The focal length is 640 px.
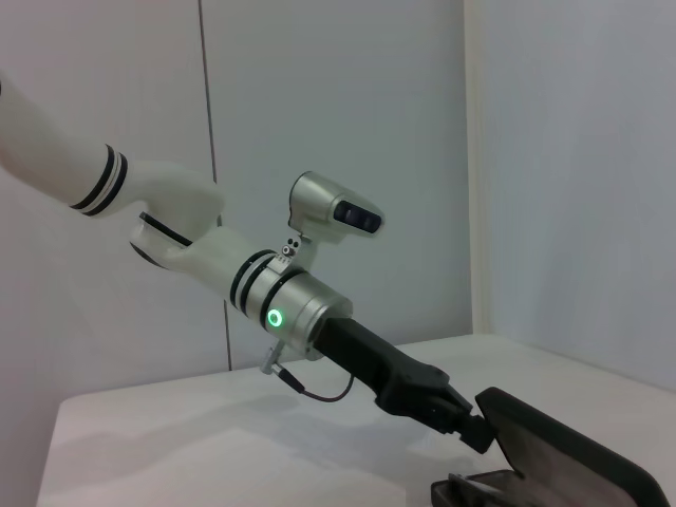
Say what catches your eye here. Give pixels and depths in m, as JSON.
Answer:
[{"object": "case", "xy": [570, 455], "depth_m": 0.371}]

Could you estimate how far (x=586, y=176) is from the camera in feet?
2.532

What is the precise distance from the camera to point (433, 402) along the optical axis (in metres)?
0.456

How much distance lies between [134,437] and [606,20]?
0.671m

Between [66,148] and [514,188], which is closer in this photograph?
[66,148]

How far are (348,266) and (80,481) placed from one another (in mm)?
466

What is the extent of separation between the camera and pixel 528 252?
88.4cm

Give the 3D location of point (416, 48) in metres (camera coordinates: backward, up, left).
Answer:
(-0.914, 0.295, -0.102)

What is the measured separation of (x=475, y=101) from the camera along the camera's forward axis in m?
0.956

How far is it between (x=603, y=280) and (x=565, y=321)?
92 millimetres

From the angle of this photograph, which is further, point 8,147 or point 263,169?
point 263,169

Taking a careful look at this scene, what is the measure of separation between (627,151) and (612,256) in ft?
0.397

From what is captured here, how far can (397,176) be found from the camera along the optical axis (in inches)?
36.54

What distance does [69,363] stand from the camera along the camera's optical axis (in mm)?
770

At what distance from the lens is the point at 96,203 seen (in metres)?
0.484

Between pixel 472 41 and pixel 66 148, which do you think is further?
pixel 472 41

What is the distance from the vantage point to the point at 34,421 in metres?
0.761

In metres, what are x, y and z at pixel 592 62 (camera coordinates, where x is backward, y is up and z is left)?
(-0.746, 0.222, -0.285)
